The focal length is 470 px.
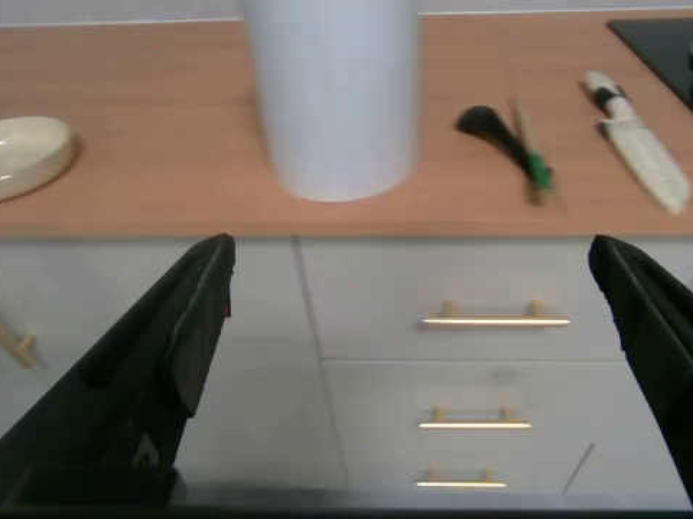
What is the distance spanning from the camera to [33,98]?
0.581 meters

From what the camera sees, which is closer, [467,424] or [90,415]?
[90,415]

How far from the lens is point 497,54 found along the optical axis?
1.898 feet

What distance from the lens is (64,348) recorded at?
21.21 inches

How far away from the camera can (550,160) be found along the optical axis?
401 mm

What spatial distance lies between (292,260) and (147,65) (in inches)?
15.93

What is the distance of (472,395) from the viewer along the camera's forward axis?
547 millimetres

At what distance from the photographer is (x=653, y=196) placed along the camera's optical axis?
0.355m

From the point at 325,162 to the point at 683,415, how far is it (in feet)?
0.967

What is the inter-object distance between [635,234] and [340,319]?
268 mm

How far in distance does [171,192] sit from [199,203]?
0.112ft

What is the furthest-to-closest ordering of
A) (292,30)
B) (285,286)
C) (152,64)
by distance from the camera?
1. (152,64)
2. (285,286)
3. (292,30)

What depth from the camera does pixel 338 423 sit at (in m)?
0.612

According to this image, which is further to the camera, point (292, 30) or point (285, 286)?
point (285, 286)

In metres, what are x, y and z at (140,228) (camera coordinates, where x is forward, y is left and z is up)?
(0.381, 0.160, 0.024)

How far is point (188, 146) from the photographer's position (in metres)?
0.462

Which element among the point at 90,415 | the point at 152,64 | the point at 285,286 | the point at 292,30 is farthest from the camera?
the point at 152,64

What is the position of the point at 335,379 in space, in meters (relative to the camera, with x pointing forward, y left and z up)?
(0.539, 0.011, -0.137)

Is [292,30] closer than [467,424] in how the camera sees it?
Yes

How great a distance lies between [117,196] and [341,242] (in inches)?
7.52

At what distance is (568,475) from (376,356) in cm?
42.8

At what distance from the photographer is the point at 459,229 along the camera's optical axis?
1.174 ft

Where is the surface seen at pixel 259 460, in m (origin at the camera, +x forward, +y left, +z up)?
(0.721, 0.130, -0.304)
